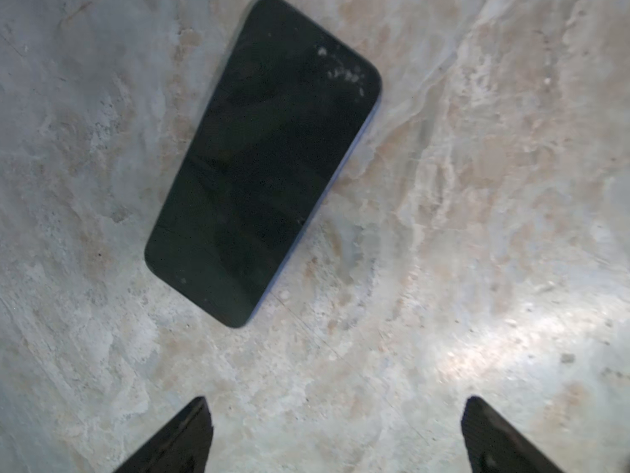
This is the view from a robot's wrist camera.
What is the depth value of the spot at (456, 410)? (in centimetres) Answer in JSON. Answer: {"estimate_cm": 15.1}
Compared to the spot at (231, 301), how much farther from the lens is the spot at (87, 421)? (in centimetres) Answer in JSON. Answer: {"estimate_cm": 5.8}
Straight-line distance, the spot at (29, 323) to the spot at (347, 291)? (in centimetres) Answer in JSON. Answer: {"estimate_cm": 23.2}
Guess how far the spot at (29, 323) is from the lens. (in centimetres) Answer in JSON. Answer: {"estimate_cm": 21.6}
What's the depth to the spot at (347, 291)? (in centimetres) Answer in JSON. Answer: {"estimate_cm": 15.5}
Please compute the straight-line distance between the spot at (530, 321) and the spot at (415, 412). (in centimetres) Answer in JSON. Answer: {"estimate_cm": 7.8}
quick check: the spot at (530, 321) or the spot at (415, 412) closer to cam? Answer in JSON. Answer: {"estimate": "spot at (530, 321)"}
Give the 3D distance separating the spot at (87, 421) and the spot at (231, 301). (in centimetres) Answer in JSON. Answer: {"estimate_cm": 16.7}
